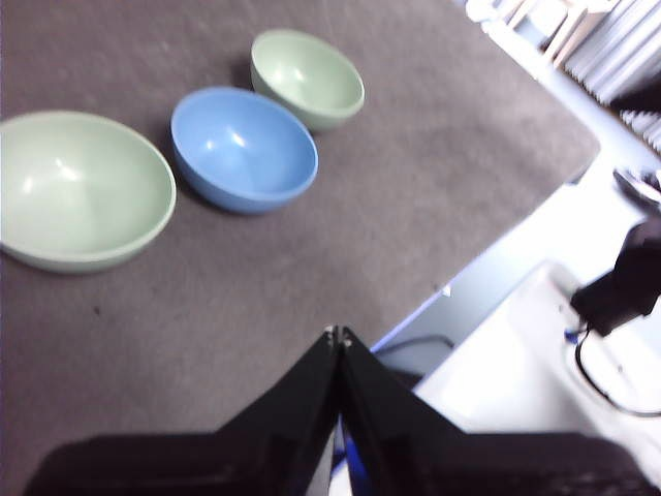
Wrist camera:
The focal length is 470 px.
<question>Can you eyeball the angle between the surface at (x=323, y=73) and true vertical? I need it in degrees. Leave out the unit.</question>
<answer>29</answer>
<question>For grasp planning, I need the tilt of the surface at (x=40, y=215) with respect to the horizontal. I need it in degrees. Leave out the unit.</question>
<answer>9</answer>
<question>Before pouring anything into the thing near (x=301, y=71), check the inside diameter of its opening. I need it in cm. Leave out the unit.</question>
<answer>13</answer>
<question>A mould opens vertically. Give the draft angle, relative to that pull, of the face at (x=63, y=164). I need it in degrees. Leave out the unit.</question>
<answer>43</answer>
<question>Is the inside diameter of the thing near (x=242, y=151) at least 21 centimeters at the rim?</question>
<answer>no</answer>
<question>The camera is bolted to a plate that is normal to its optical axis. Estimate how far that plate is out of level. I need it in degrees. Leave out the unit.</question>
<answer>42</answer>
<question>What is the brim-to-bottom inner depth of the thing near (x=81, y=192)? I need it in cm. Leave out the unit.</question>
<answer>5</answer>
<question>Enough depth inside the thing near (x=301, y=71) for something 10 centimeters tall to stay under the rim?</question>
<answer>no</answer>
